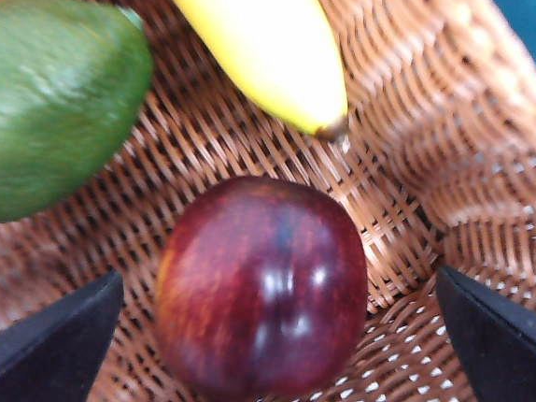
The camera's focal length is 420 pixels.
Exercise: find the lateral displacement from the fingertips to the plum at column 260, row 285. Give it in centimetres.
0.6 centimeters left
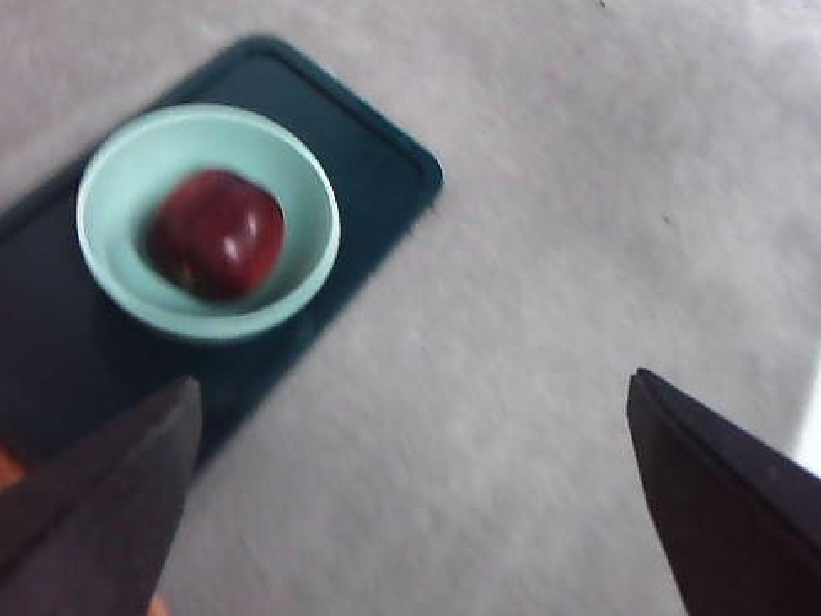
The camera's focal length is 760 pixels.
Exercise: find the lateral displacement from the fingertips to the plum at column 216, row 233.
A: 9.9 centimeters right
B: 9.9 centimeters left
B
